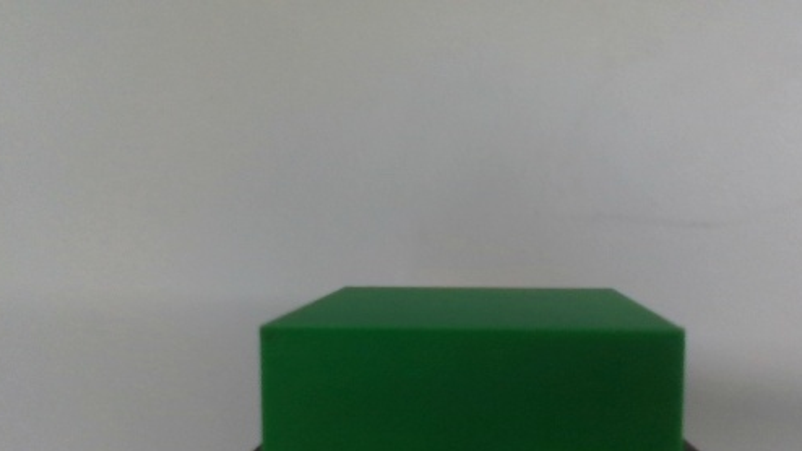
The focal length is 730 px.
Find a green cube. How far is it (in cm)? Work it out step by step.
Position in the image: (473, 438)
Endpoints: (263, 435), (681, 435)
Size in the image = 681 - 263 = 418 px
Real size ≈ 5.4 cm
Distance = focal length × real size / size in the image = 730 × 5.4 / 418 = 9.4 cm
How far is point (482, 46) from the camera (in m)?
0.184
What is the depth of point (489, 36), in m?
0.184
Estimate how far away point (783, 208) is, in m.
0.182
